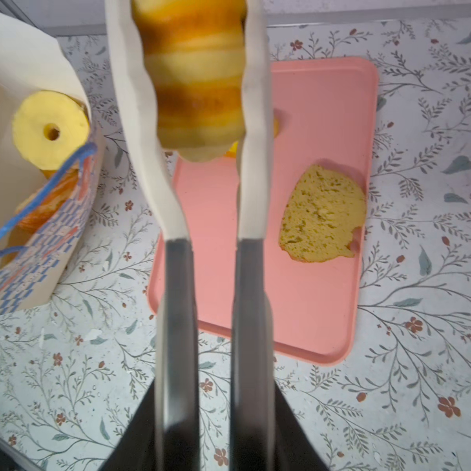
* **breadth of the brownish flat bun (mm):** 89
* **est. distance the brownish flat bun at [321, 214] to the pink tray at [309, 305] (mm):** 105
